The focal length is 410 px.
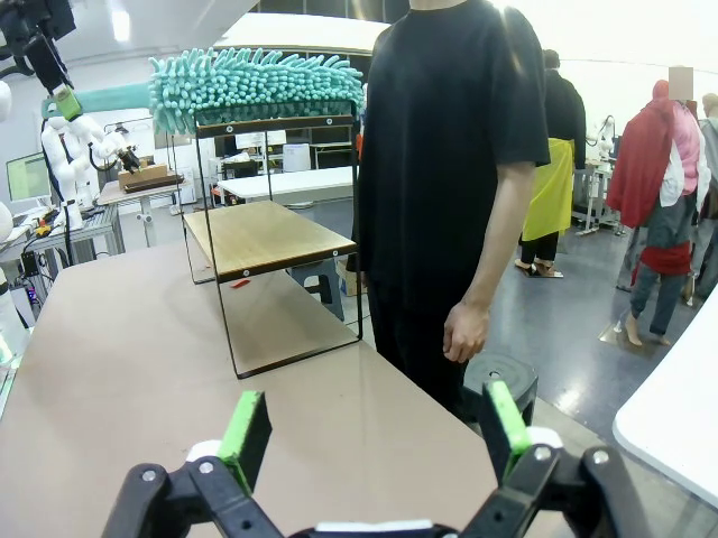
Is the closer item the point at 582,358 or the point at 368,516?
the point at 368,516

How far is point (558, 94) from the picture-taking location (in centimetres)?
237.7

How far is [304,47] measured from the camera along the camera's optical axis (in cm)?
598.6

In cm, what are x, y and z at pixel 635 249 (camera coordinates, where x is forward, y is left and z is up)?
(249.1, -205.5, 23.4)

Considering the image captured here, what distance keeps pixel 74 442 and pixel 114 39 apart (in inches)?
214.92

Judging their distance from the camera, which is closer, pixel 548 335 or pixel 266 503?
pixel 266 503

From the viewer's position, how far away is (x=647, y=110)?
1.570 metres

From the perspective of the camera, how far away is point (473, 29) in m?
0.548

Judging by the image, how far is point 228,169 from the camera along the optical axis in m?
5.535

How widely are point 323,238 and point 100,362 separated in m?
0.434

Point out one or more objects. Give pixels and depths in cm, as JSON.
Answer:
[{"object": "person", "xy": [449, 191], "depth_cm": 66.1}]

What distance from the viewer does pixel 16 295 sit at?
190.1 centimetres

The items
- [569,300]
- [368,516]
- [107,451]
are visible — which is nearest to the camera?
[368,516]

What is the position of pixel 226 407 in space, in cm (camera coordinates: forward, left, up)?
(49.2, 17.3, -16.6)

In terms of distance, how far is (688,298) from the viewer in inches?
91.39

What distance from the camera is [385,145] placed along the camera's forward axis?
29.17 inches

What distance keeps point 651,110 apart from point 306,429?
218.9cm

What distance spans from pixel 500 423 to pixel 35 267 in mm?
2683
